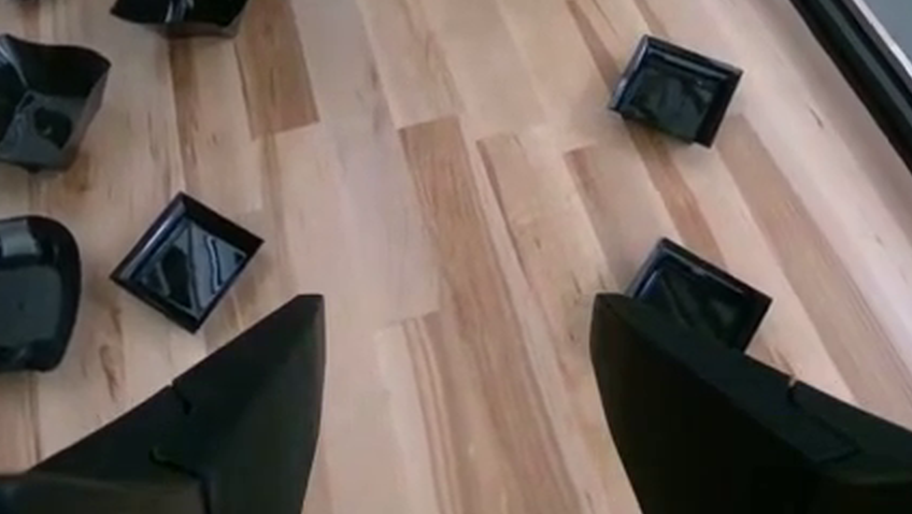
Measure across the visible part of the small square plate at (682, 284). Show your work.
True span ≈ 6.2 cm
Edges: (643, 265), (758, 323)
Span in pixels = sqrt((758 - 643)^2 + (323 - 265)^2) = 129 px
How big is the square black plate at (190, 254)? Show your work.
True span ≈ 6.1 cm
Edges: (151, 306), (219, 215)
Span in pixels = sqrt((219 - 151)^2 + (306 - 215)^2) = 114 px
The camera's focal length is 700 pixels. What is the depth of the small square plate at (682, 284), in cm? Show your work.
Depth = focal length * true span / span in pixels = 700 * 6.2 / 129 = 33.6 cm
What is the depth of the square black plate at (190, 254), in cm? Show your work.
Depth = focal length * true span / span in pixels = 700 * 6.1 / 114 = 37.5 cm
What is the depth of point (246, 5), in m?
0.481
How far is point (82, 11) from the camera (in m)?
0.493
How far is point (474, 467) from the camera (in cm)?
33.8
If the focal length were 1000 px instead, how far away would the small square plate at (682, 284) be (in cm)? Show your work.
Depth = focal length * true span / span in pixels = 1000 * 6.2 / 129 = 48.1 cm
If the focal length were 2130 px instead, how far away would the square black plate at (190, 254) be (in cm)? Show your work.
Depth = focal length * true span / span in pixels = 2130 * 6.1 / 114 = 114.0 cm
